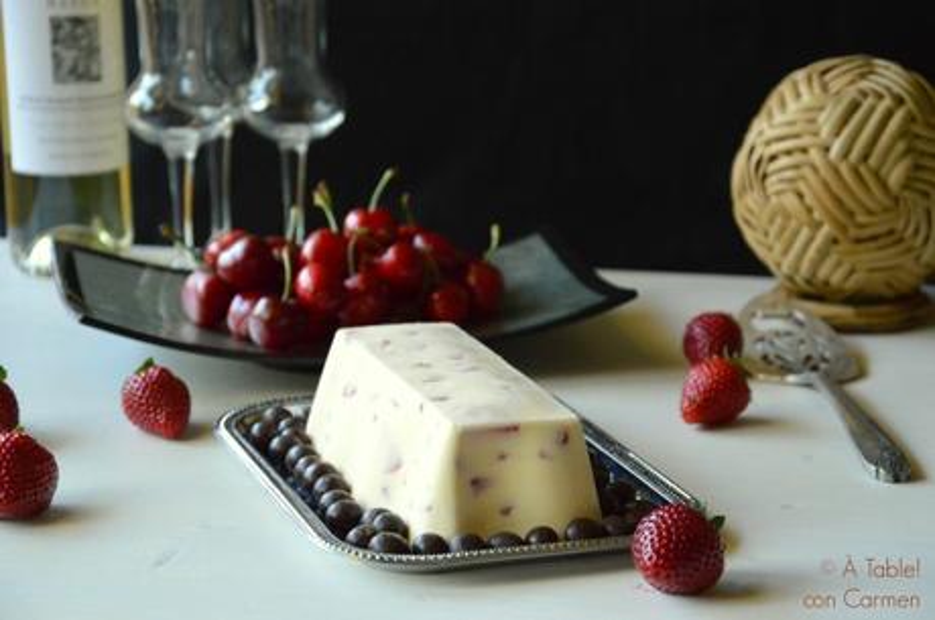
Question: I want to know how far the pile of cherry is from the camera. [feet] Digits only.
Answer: 4.2

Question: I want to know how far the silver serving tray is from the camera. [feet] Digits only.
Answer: 3.3

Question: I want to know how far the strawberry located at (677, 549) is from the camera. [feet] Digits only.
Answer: 3.3

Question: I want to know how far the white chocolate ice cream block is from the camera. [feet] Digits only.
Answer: 3.4

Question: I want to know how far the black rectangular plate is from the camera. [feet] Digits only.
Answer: 4.2

